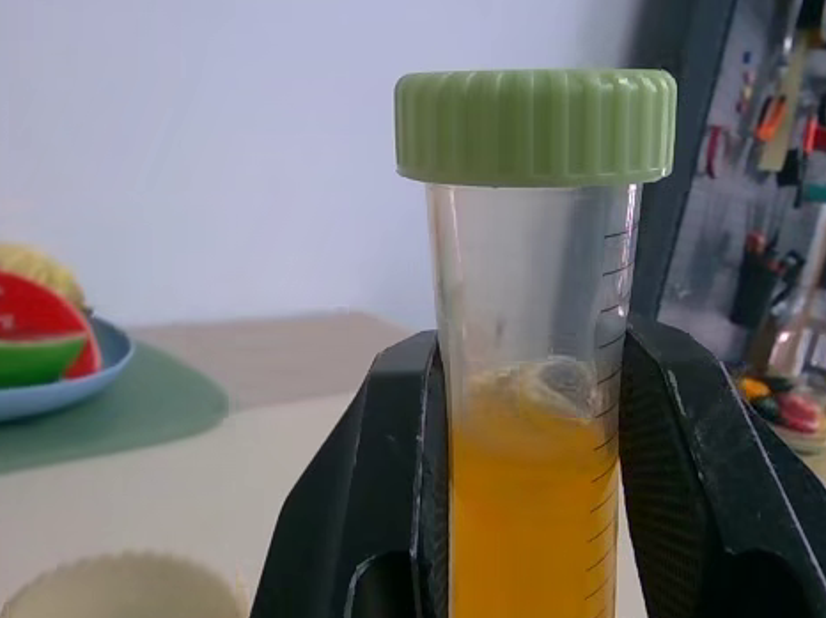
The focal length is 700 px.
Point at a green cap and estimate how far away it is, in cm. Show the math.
Pixel: (488, 126)
Edge pixels: (396, 128), (674, 128)
Size in pixels = 674 − 396 = 278 px
Physical size ≈ 3.1 cm
Depth = focal length × physical size / size in pixels = 700 × 3.1 / 278 = 7.8 cm
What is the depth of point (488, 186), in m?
0.075
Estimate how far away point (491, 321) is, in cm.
8.3
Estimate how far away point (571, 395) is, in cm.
8.4
